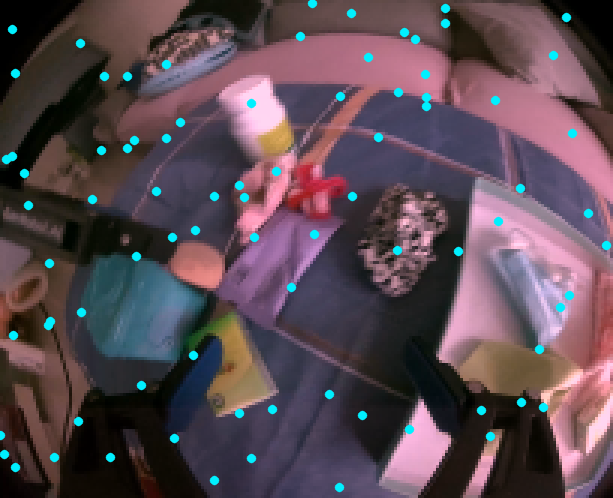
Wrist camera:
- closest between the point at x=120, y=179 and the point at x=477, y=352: The point at x=477, y=352.
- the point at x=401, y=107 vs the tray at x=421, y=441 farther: The point at x=401, y=107.
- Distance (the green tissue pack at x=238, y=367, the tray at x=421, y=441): 5 inches.
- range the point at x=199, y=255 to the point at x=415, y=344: 6 inches.
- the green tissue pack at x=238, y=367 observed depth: 5 inches.
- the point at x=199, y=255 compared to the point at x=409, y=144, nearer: The point at x=199, y=255.
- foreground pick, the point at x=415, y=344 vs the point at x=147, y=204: The point at x=415, y=344.
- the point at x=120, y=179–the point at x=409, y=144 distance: 71 inches.
